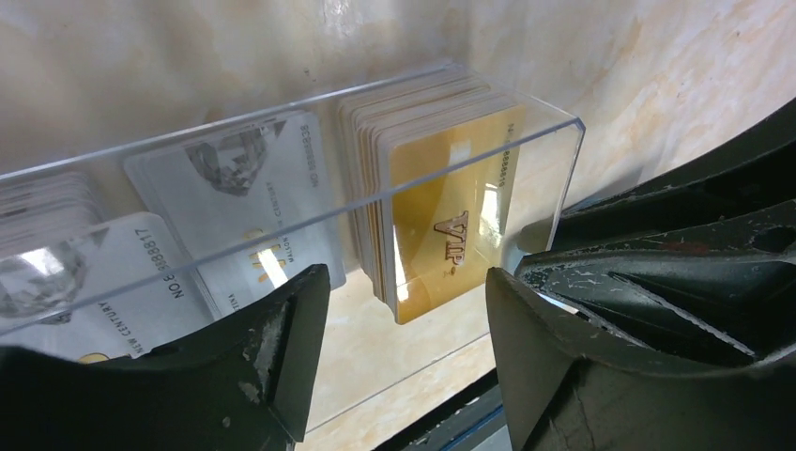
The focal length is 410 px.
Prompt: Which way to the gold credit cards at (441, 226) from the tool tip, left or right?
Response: Pretty sure it's right.

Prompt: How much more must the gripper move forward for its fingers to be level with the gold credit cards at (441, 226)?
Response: It's 15 mm.

